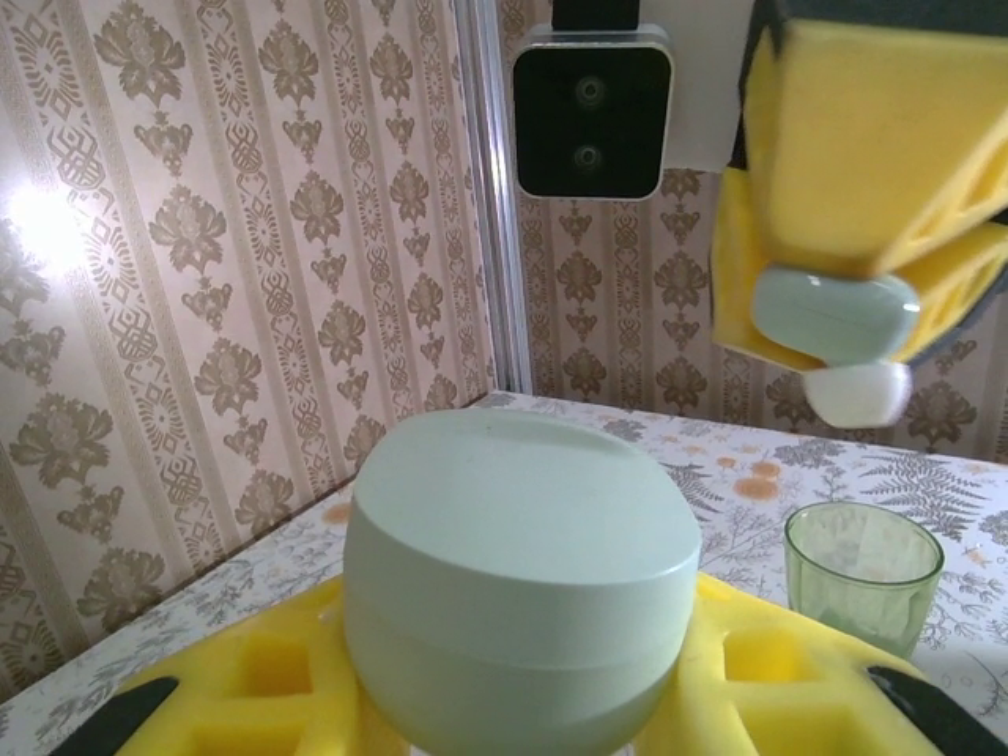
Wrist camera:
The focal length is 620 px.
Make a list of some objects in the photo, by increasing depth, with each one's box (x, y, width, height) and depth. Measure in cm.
- black camera: [513, 25, 161, 175], 16.6 cm
- green glass cup: [784, 502, 161, 156], 39.0 cm

